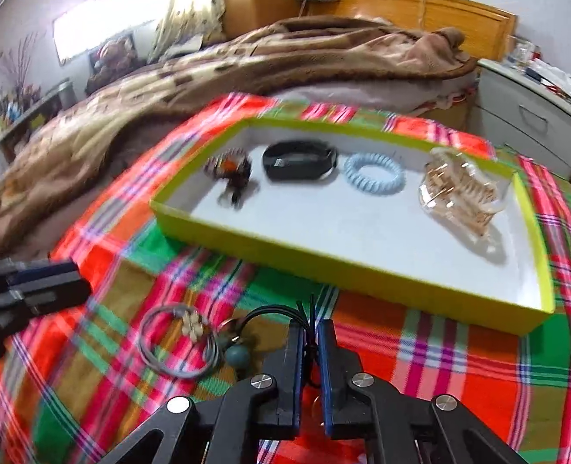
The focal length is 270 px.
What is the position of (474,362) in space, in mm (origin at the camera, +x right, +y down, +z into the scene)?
(106, 71, 109)

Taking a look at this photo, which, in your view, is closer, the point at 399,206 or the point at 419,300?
the point at 419,300

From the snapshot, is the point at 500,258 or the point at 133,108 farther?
the point at 133,108

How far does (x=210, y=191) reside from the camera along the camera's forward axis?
232mm

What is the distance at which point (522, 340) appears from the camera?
10.9cm

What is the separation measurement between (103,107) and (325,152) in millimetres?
1074

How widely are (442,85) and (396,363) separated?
0.77 m

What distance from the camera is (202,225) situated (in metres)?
0.16

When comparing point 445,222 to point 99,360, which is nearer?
point 99,360

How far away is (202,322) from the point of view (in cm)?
14.6

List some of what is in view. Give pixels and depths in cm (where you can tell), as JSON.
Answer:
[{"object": "brown bead bracelet", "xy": [230, 169]}, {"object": "black band", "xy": [299, 160]}, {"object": "yellow-rimmed tray", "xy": [354, 280], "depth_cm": 14.0}, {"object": "black cord necklace", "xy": [303, 319]}, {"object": "teal bead", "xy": [239, 355], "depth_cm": 12.2}, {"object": "blue coil hair tie", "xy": [373, 174]}]

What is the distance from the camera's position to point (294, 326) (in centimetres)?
10.7

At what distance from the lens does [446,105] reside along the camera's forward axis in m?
0.65

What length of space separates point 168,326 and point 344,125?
22.0 cm

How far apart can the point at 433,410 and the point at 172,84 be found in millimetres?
922

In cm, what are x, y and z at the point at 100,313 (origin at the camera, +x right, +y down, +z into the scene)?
(-13.9, 5.5, 15.7)

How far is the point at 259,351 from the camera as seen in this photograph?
0.435 feet

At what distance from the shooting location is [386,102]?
1.739ft
